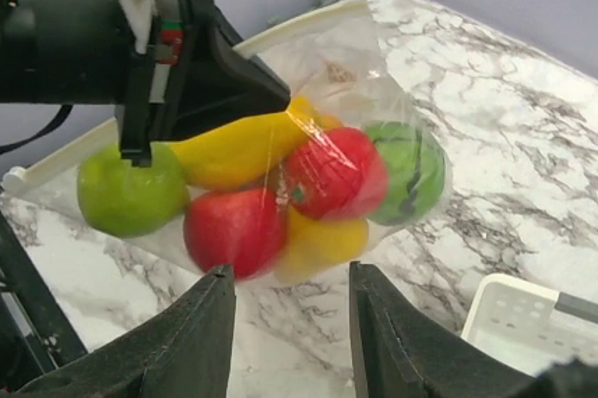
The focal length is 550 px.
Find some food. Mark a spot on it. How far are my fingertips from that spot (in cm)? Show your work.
Where the fingertips would meet: at (294, 278), depth ≈ 14.9 cm
Food: at (126, 201), depth ≈ 29.9 cm
Forward = object depth - fingertip depth = 29.9 - 14.9 = 15.0 cm
Right of the fingertips ≈ -9.8 cm
Down from the fingertips ≈ -2.2 cm
Distance = √(forward² + right² + down²) = √(15.0² + (-9.8)² + (-2.2)²) = 18.1 cm
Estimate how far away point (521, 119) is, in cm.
71.0
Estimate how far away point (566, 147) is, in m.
0.675
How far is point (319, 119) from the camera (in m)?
0.338
